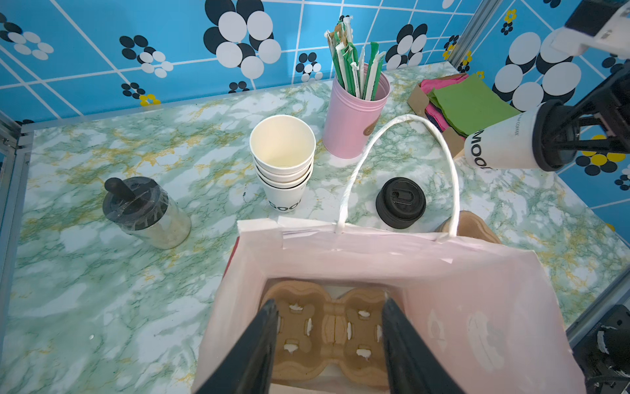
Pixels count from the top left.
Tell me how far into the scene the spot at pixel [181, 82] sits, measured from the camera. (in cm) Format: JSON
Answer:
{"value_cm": 49.8}
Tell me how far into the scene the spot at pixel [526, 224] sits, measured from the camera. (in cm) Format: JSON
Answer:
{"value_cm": 50.3}
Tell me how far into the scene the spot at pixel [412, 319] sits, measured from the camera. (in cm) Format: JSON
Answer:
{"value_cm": 30.4}
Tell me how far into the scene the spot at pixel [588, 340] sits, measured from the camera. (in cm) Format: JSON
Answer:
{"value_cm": 39.6}
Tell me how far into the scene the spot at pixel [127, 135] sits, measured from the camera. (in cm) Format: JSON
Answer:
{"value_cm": 43.9}
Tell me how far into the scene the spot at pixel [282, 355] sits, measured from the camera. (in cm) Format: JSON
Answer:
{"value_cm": 29.7}
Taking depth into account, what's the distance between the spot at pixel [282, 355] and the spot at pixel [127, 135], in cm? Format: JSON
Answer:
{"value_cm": 47.9}
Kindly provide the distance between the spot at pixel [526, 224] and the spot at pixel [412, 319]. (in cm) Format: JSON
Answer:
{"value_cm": 40.0}
